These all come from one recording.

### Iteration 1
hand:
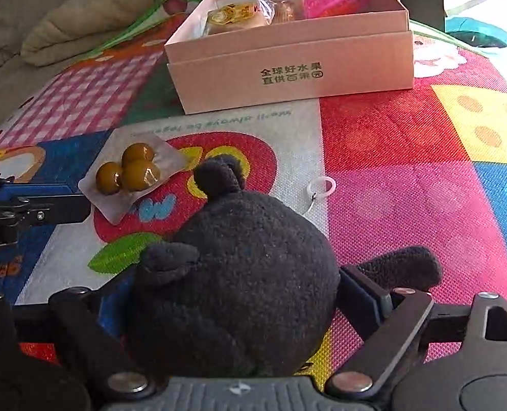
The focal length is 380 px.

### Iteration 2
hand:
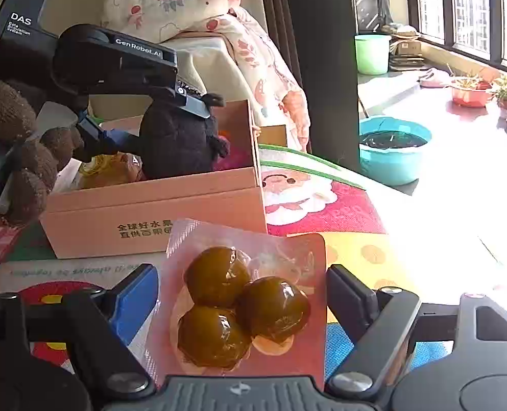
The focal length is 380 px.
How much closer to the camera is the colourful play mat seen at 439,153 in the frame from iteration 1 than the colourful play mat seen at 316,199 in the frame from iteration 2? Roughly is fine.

6 inches

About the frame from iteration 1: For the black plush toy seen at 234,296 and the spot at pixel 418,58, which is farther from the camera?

The spot at pixel 418,58


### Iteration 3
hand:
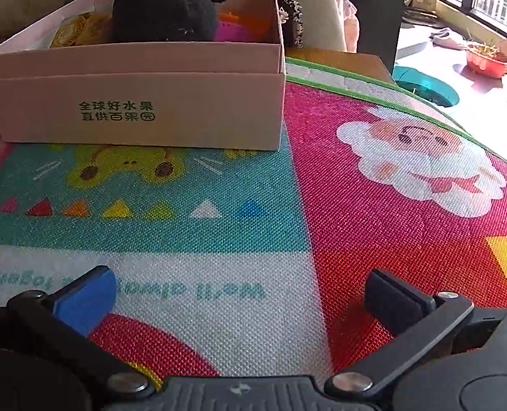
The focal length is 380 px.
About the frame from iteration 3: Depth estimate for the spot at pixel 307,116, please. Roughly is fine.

Around 11 inches

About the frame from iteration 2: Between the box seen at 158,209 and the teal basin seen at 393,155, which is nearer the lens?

The box

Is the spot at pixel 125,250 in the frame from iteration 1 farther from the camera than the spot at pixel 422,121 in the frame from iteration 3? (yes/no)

No

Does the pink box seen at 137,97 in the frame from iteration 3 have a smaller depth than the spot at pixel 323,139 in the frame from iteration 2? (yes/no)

Yes

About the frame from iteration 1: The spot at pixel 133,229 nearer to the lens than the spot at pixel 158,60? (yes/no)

Yes

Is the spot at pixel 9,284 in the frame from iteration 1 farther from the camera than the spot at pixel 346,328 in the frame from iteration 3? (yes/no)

Yes

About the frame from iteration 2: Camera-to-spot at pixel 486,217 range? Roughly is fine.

Around 46 inches

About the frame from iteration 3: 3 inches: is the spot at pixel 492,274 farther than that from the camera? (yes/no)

Yes

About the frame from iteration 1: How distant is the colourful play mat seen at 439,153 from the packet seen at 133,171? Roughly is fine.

Around 8 inches

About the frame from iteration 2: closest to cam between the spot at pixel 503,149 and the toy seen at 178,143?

The toy seen at 178,143

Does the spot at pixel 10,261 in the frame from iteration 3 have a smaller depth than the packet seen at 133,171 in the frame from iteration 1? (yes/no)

Yes

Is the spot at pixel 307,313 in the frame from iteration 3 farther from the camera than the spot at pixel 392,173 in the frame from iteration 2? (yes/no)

No

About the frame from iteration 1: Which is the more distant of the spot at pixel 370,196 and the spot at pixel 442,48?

The spot at pixel 442,48

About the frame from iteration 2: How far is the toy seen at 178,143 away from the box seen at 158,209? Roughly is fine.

Around 2 inches

